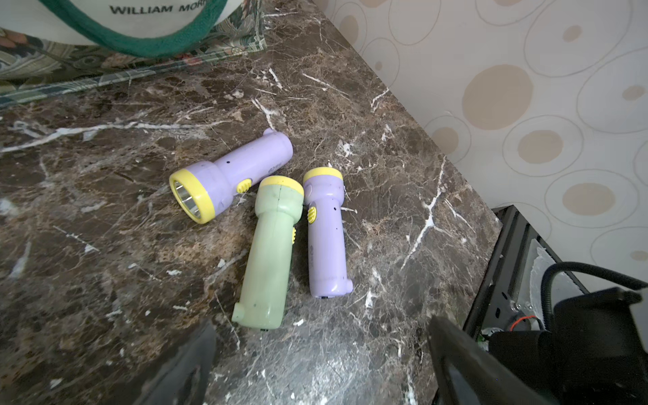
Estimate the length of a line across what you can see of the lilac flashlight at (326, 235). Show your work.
True size: about 11.9 cm
Endpoints: (321, 167), (332, 296)
Size in pixels = sqrt((332 - 321)^2 + (296 - 167)^2) = 129 px
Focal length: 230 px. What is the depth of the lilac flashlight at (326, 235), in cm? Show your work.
Distance = focal length * true size / size in pixels = 230 * 11.9 / 129 = 21.2 cm
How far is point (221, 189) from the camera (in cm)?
19.0
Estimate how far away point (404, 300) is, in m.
0.264
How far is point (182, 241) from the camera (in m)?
0.197
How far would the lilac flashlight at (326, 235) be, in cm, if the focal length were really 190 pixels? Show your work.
Distance = focal length * true size / size in pixels = 190 * 11.9 / 129 = 17.5 cm
